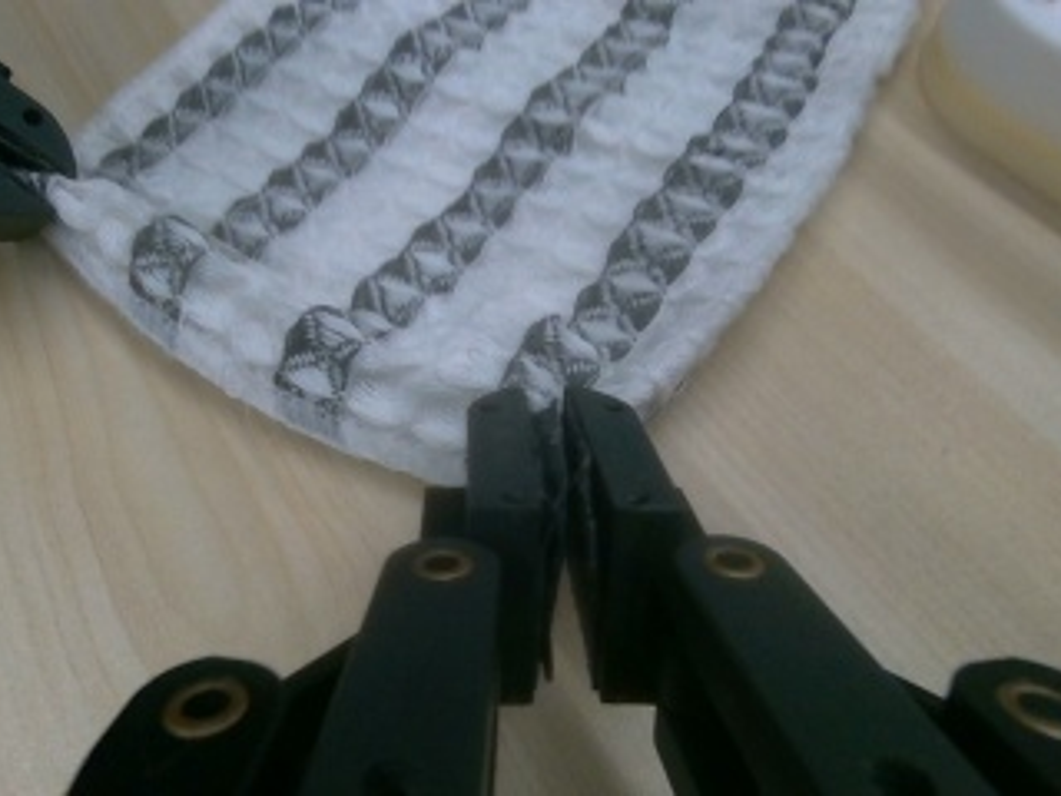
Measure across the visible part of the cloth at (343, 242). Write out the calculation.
True size ≈ 14.0 cm
Edge pixels: (54, 242), (790, 242)
Size in pixels = 790 - 54 = 736 px
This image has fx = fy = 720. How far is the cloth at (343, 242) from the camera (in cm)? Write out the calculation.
Depth = focal length × true size / size in pixels = 720 × 14.0 / 736 = 13.7 cm
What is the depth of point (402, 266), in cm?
12.4
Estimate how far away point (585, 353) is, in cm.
11.0
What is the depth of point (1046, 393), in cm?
12.1
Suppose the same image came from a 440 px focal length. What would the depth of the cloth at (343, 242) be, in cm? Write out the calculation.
Depth = focal length × true size / size in pixels = 440 × 14.0 / 736 = 8.4 cm
